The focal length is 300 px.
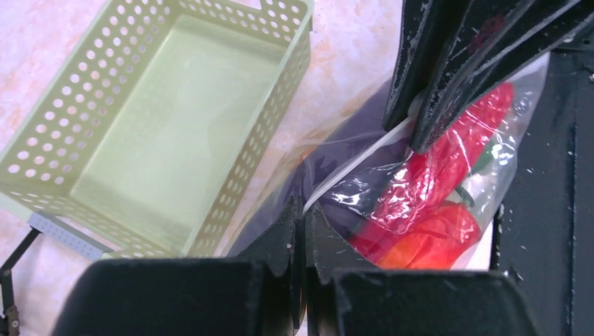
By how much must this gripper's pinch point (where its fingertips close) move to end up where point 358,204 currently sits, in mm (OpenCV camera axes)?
(27, -2, -4)

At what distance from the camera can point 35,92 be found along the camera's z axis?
396 mm

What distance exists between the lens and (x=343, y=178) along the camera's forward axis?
0.146 m

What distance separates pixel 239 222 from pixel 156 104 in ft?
0.601

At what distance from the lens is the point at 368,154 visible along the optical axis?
0.140 metres

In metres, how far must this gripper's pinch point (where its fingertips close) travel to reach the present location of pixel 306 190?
0.010

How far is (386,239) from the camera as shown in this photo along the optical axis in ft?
0.476

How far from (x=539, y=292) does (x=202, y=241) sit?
0.306m

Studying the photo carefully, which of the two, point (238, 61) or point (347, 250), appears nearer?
point (347, 250)

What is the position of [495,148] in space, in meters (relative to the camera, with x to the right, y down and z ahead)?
(0.104, -0.010, 0.161)

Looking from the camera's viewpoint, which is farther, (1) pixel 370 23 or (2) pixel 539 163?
(1) pixel 370 23

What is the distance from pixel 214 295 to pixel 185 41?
0.422 metres

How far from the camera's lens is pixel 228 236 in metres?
0.318

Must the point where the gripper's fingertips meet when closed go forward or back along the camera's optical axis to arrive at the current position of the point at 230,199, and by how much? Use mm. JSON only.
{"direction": "forward", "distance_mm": 143}

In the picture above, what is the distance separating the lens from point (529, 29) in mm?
98

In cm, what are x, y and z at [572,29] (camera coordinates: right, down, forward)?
(9.8, -5.0, 10.9)

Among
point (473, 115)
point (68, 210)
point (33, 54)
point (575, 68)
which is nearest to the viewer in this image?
point (473, 115)

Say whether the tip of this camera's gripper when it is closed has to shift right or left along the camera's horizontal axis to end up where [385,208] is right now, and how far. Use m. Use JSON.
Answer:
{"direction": "right", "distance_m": 0.040}

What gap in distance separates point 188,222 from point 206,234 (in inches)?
2.76

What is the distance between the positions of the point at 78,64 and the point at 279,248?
1.103 ft

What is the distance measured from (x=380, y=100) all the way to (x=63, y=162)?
0.348m

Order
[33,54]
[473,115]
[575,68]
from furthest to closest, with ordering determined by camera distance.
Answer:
[33,54] > [575,68] > [473,115]

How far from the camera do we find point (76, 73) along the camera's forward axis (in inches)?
12.03

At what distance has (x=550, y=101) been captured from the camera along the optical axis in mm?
316

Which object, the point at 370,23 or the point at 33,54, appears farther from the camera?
the point at 33,54

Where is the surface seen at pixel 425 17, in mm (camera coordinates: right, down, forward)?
(40, -48, 97)

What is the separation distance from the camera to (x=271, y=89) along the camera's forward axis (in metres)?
0.268
